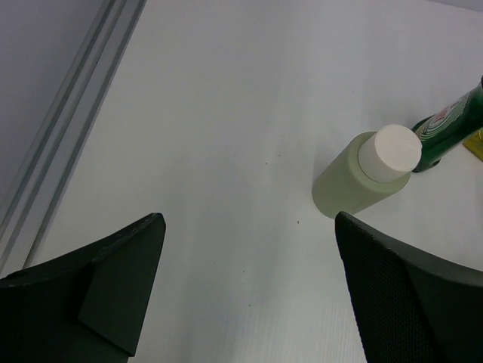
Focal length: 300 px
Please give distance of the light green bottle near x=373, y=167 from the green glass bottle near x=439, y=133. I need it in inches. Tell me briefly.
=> About 5.9 inches.
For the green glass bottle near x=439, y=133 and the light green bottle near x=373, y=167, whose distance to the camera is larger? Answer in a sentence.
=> The farther one is the green glass bottle.
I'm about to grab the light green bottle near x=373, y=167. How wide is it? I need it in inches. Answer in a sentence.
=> I'd put it at 2.6 inches.
